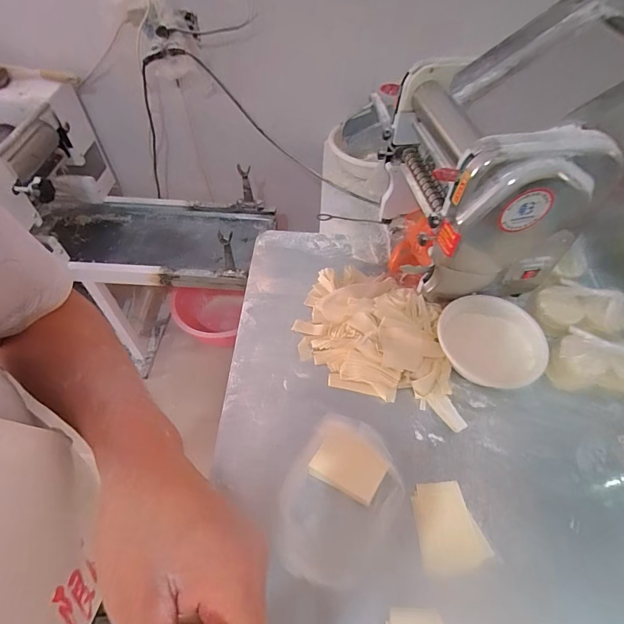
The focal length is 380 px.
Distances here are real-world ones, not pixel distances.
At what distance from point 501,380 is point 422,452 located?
201 mm

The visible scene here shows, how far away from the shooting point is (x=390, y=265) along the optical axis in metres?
0.882

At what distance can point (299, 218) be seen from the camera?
1507 mm

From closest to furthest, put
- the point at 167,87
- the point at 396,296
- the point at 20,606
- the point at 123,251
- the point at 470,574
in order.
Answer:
the point at 20,606 < the point at 470,574 < the point at 396,296 < the point at 167,87 < the point at 123,251

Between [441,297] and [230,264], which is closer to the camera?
[441,297]

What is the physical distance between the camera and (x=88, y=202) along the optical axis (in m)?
1.333

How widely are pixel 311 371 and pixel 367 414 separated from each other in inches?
5.20

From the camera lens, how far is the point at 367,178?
107.9 cm

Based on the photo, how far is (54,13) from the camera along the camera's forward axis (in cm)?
97.4

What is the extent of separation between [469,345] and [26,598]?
700 millimetres

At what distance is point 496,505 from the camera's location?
1.982 ft

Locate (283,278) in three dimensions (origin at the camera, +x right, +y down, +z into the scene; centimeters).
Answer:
(-6.4, -7.7, 86.8)

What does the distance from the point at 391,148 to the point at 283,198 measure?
637 mm

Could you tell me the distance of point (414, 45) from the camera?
0.741 meters

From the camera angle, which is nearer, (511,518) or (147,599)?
(147,599)

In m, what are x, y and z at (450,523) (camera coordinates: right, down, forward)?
(0.213, 0.325, 0.585)

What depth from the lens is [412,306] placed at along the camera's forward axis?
0.766m

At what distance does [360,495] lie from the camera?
573 millimetres

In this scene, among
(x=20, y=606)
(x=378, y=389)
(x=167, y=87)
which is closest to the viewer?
(x=20, y=606)

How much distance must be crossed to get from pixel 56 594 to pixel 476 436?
2.037ft

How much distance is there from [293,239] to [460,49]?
1.640ft

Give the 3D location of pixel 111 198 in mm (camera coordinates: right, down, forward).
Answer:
(-719, -407, 1366)

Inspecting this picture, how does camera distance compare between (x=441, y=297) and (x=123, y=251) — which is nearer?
(x=441, y=297)
